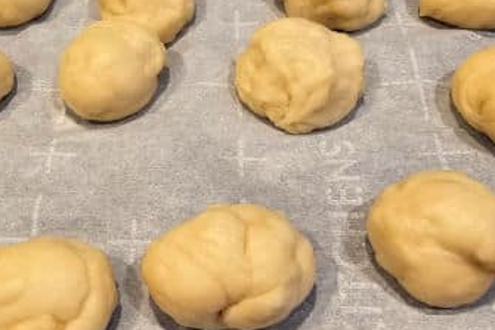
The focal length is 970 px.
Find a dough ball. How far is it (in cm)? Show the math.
Pixel: (229, 268)
Edges: (141, 275), (315, 261)
Apparent size = √((315 - 141)² + (275 - 261)²) = 175 px
Physical size ≈ 4.5 cm
Depth = focal length · physical size / apparent size = 970 · 4.5 / 175 = 24.9 cm
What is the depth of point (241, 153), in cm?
29.1
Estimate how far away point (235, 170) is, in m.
0.286
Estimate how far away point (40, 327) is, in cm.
24.2
